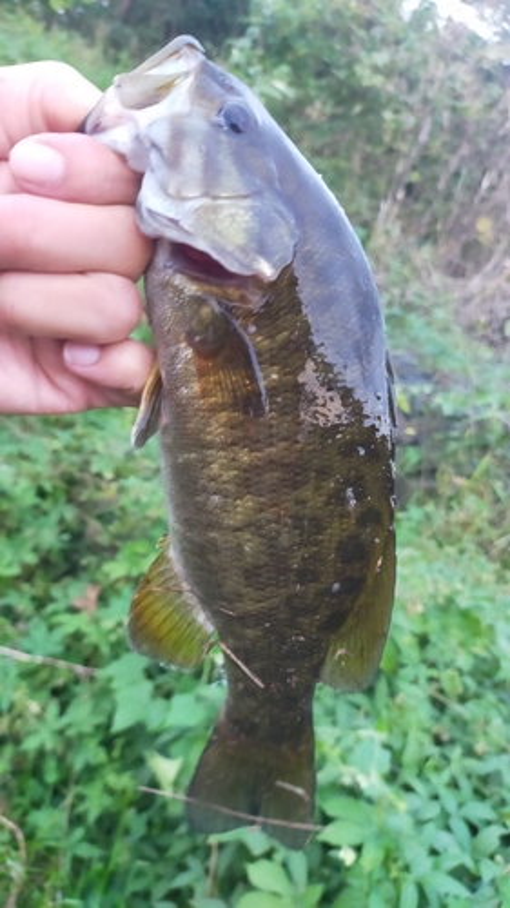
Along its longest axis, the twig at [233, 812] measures 6 centimeters.
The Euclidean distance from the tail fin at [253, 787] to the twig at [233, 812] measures 1 centimeter.
